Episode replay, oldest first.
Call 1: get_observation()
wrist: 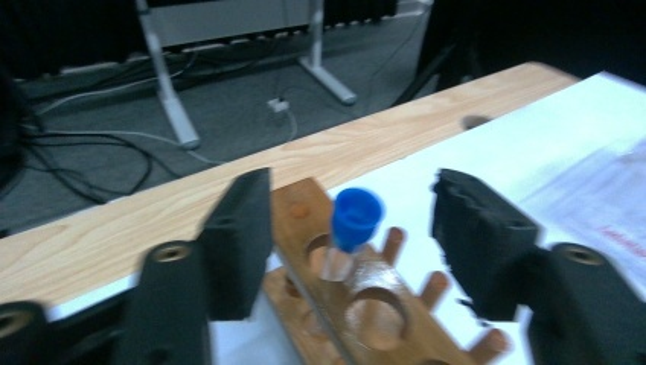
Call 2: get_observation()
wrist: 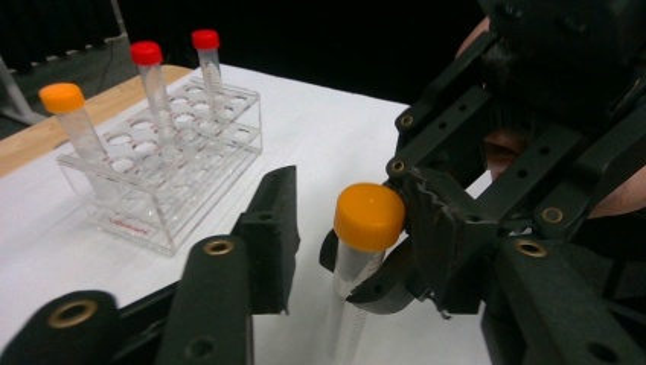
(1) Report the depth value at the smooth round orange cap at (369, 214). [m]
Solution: 0.099
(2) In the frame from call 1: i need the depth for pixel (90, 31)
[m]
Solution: 1.567
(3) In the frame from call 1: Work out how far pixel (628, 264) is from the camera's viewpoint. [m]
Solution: 0.241
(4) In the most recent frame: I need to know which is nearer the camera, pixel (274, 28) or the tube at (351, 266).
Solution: tube at (351, 266)
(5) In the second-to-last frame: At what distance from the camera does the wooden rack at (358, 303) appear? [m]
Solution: 0.122
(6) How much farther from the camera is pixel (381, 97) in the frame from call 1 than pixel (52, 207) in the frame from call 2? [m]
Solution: 1.339
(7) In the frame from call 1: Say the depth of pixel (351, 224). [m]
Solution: 0.102
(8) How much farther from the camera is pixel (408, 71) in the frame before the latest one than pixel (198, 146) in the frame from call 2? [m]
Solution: 1.593
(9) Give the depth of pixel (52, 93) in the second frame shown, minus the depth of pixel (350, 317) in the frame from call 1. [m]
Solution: 0.084
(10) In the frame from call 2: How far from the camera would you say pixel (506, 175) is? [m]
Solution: 0.108
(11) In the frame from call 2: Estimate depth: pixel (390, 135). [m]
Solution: 0.413
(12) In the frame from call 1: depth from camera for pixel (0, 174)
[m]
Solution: 1.083
